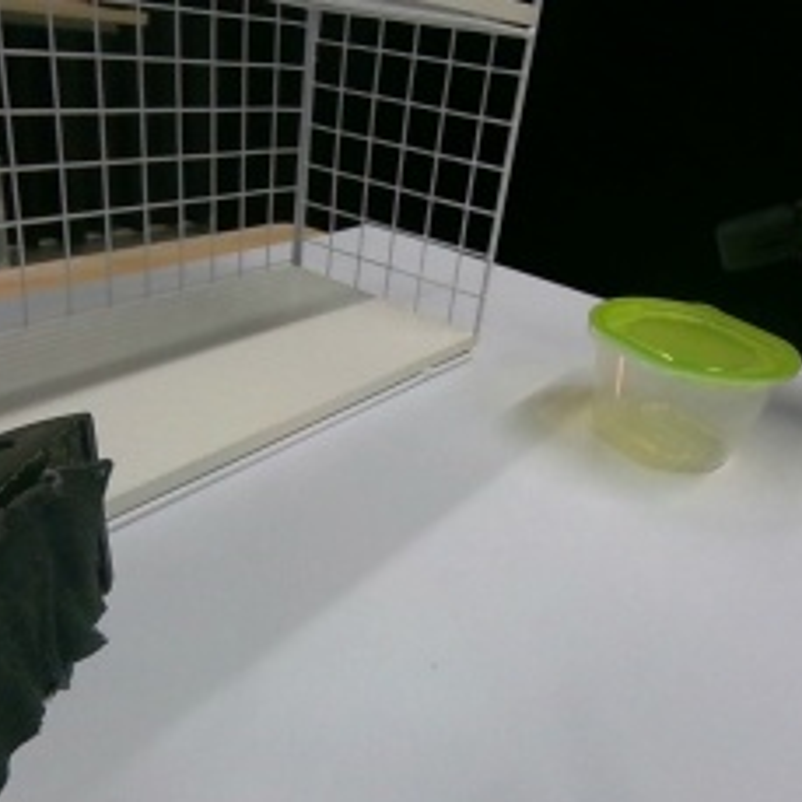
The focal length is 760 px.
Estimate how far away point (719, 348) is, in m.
0.39
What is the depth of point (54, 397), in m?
0.34
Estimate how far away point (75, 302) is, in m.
0.44
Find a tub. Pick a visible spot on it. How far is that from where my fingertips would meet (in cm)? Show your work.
Where the fingertips would meet: at (471, 471), depth ≈ 11.4 cm
Tub: at (688, 372), depth ≈ 34.5 cm
Ahead = object depth - fingertip depth = 34.5 - 11.4 = 23.1 cm
Right of the fingertips ≈ 11.8 cm
Down from the fingertips ≈ -2.9 cm
Distance = √(ahead² + right² + down²) = √(23.1² + 11.8² + (-2.9)²) = 26.1 cm
